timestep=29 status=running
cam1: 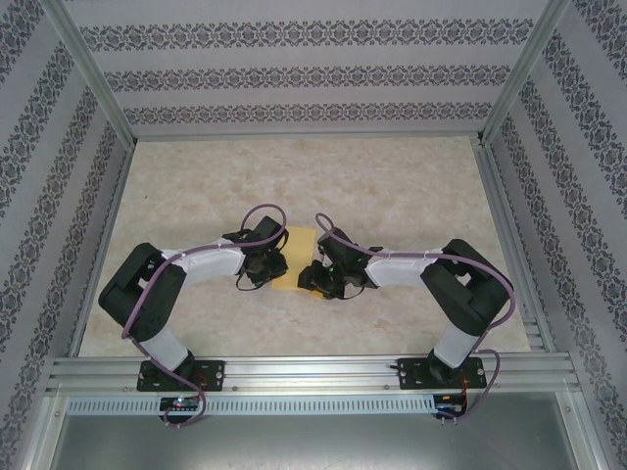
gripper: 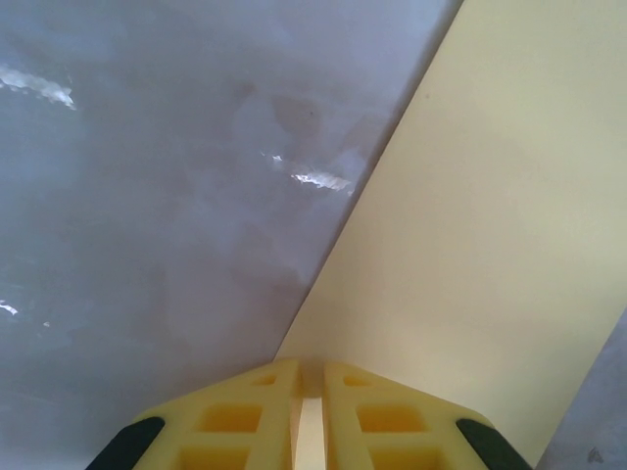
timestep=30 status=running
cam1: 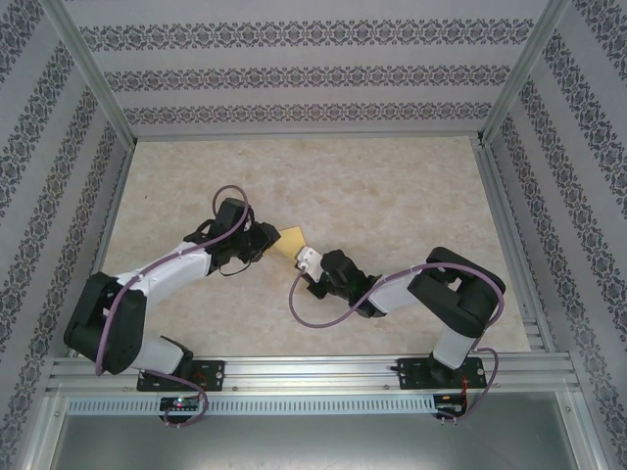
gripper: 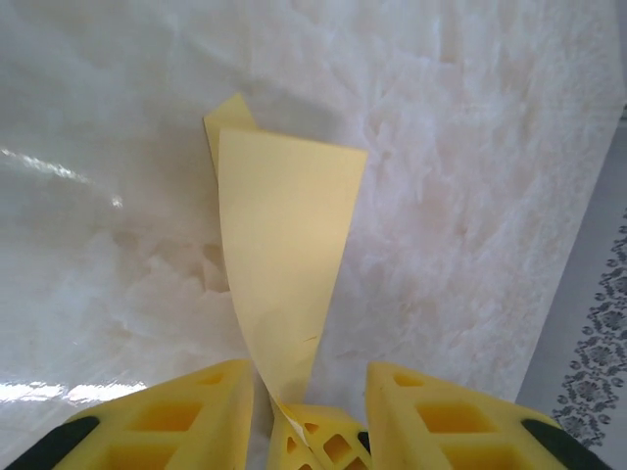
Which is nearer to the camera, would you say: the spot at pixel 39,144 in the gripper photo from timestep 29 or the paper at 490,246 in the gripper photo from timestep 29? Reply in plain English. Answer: Going with the spot at pixel 39,144 in the gripper photo from timestep 29.
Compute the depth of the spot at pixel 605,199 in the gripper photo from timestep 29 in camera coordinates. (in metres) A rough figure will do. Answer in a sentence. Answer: The spot at pixel 605,199 in the gripper photo from timestep 29 sits about 0.11 m away.
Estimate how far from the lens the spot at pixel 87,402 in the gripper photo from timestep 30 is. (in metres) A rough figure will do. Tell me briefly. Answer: Roughly 0.14 m.
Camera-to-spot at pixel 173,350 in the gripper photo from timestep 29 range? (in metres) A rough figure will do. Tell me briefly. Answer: Looks like 0.08 m.
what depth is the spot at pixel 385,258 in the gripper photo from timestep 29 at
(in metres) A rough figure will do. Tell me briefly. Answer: About 0.09 m from the camera.
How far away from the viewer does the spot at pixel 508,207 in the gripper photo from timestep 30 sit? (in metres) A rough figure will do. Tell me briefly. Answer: Roughly 0.38 m from the viewpoint.
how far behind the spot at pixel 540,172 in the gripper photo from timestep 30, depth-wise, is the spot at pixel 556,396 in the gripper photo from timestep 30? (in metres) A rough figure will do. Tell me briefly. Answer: About 0.21 m.
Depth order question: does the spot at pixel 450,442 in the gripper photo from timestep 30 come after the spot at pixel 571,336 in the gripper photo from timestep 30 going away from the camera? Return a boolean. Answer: False
